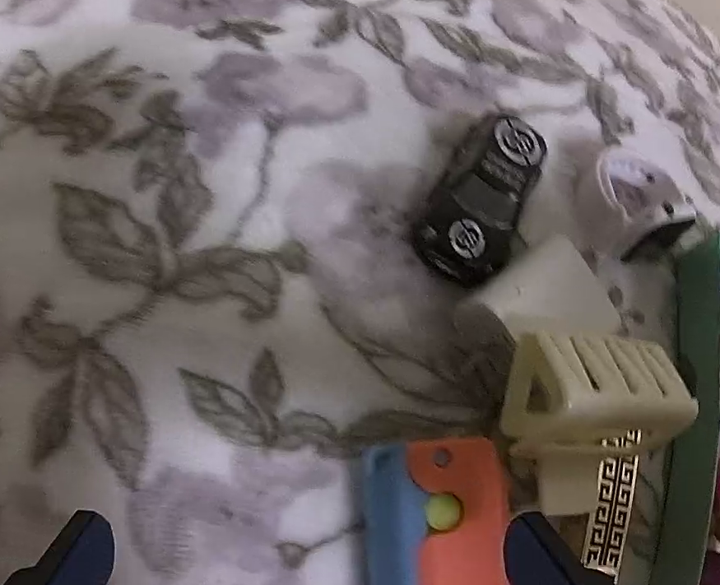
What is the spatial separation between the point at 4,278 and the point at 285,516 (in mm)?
121

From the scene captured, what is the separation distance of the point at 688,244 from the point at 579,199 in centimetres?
7.3

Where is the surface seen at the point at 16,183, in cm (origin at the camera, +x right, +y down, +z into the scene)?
(-12.3, -4.6, 15.2)

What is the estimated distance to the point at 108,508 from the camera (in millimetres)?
122

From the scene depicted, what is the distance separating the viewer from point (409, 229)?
0.18 meters

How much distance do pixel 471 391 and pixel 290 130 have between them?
0.371ft

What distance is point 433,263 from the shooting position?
0.552ft

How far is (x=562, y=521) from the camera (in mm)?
148

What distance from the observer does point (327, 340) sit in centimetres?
15.5

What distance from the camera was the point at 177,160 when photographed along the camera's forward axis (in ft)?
0.55

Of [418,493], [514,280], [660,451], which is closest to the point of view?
[418,493]

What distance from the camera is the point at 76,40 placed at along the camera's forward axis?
0.18m

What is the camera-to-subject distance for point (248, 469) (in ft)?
0.45

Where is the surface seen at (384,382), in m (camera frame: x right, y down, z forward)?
(0.008, 0.027, 0.154)

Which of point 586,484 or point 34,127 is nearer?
point 586,484

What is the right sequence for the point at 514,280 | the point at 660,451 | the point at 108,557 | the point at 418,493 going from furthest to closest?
1. the point at 660,451
2. the point at 514,280
3. the point at 418,493
4. the point at 108,557

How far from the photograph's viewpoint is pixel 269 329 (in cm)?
15.2

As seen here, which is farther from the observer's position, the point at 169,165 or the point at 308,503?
the point at 169,165

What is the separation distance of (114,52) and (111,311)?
0.397 feet

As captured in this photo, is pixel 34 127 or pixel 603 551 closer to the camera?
pixel 603 551

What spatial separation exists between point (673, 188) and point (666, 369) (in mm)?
114

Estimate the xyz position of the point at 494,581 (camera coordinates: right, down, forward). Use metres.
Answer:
(0.039, 0.077, 0.119)

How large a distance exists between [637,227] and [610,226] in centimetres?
1.2
